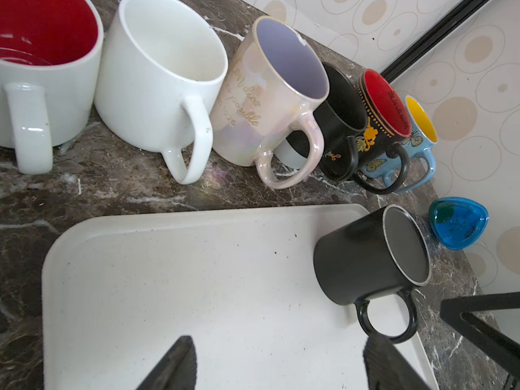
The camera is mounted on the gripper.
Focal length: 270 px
Question: To bring the black mug seen at (x=370, y=258) to the middle of the view, should the viewport pan left or right?
Answer: right

Question: What sign is the black mug seen at (x=370, y=258)'s horizontal offset from centre if rightward counts as positive, positive or negative?
Answer: positive

Question: In a mirrored, selfie-style preview of this shot, which way from the handle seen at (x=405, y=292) is the squat cream mug seen at (x=178, y=46): left or right?
Answer: right

Question: To put the handle dead centre, is aiming the camera a bit more to the right the correct fix?
Answer: yes

Question: Suppose a tracker confused the two and placed the red-lined mug seen at (x=0, y=26) at the squat cream mug seen at (x=178, y=46)'s location. In the image, is its error toward the right or left?
Answer: right

